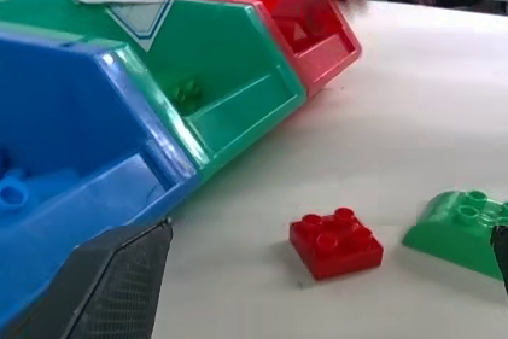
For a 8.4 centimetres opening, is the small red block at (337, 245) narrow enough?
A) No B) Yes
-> B) Yes
